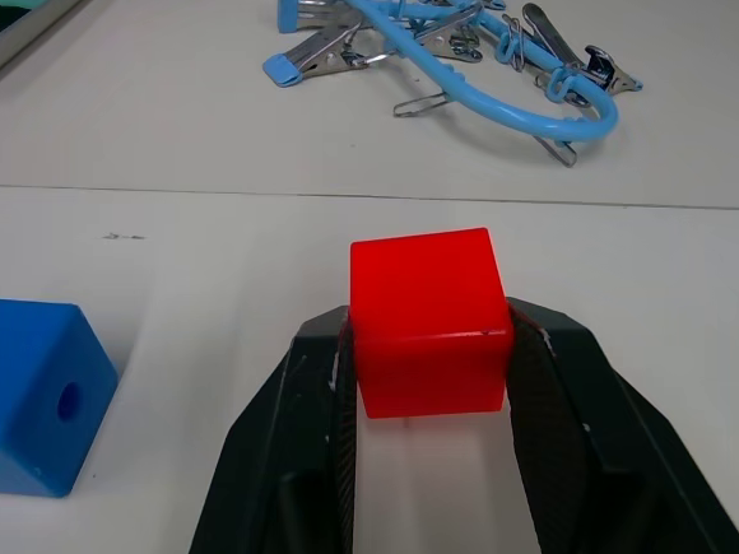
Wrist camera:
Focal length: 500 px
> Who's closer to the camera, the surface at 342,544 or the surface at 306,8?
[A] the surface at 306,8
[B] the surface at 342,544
B
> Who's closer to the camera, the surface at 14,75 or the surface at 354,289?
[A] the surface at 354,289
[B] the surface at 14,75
A
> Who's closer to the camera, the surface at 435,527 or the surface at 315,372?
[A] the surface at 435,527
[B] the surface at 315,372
B
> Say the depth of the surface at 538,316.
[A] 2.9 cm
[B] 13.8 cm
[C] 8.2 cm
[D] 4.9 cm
C
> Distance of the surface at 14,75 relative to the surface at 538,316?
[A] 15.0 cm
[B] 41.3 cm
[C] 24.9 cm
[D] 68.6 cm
C
